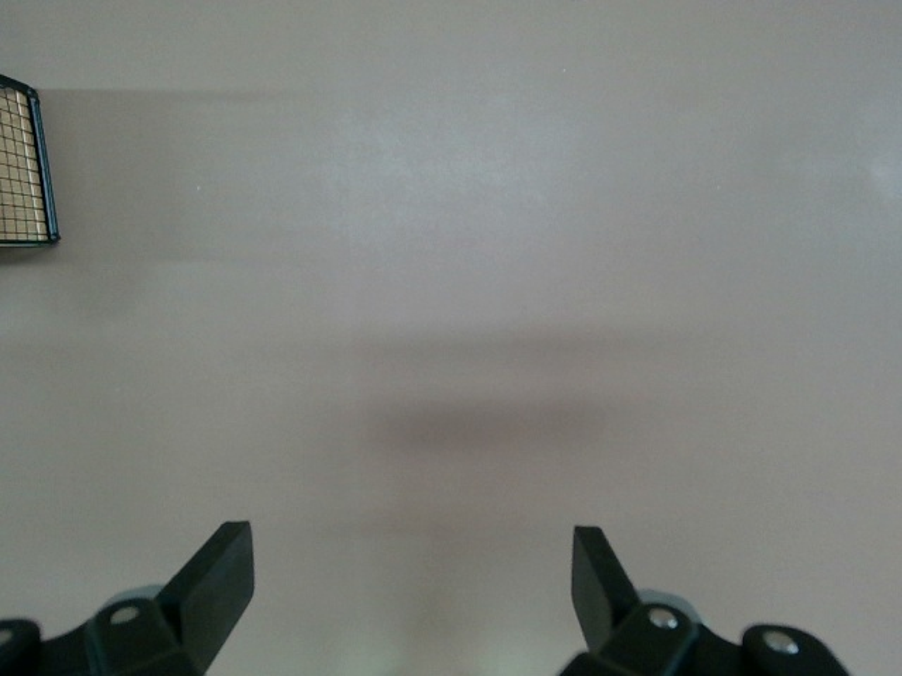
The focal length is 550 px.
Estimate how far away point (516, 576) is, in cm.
64.3
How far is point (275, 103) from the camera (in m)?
0.555
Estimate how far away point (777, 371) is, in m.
0.596
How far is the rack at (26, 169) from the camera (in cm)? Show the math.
Actual size ≈ 16.0 cm
Edges: (29, 86), (29, 245)
Size in the image = 245 − 86 = 159 px
Distance = focal length × actual size / size in the image = 550 × 16.0 / 159 = 55.3 cm
